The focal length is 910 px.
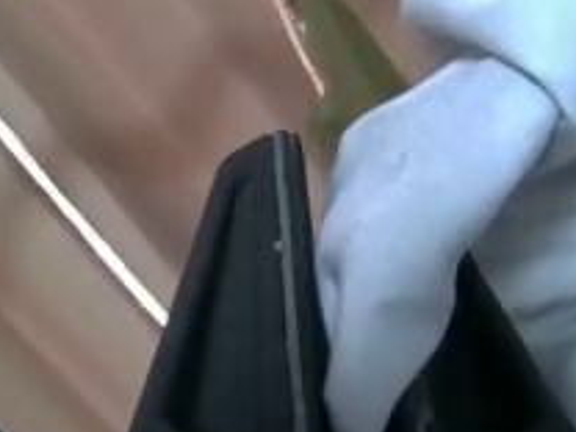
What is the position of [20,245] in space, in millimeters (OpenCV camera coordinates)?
(-236, 25, 777)

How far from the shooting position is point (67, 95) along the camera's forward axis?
0.749 metres

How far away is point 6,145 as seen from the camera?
0.741 meters

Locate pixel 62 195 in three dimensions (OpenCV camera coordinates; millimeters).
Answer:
(-199, -19, 776)

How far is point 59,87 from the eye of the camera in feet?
2.438

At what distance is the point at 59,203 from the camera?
0.778 m

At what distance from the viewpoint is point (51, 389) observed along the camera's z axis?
0.837m

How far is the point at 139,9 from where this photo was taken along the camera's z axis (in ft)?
2.456

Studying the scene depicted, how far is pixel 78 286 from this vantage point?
2.671ft

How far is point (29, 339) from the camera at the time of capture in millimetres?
813

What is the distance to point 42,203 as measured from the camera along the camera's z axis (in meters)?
0.773
